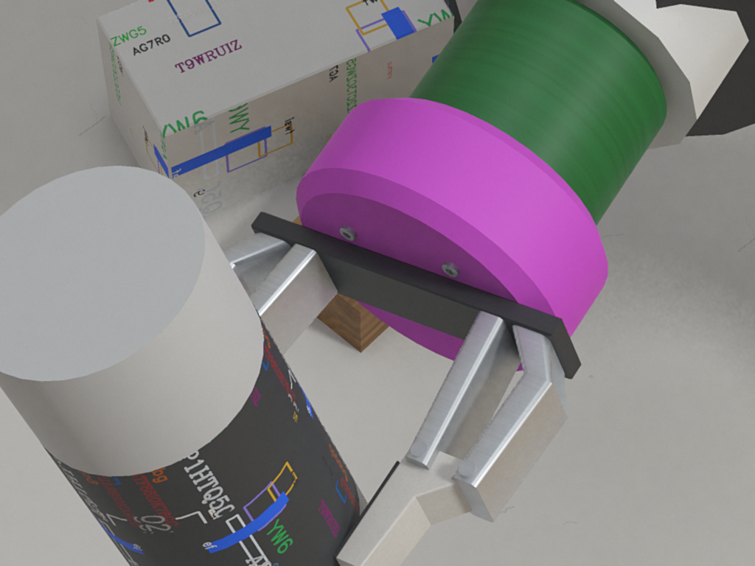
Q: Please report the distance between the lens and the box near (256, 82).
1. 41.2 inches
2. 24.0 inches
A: 1. 41.2 inches
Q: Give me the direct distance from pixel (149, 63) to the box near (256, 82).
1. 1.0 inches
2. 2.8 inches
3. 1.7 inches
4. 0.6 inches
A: 3. 1.7 inches
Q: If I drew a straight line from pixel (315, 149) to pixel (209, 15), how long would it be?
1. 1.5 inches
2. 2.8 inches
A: 2. 2.8 inches
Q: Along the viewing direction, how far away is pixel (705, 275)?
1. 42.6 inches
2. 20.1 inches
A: 1. 42.6 inches
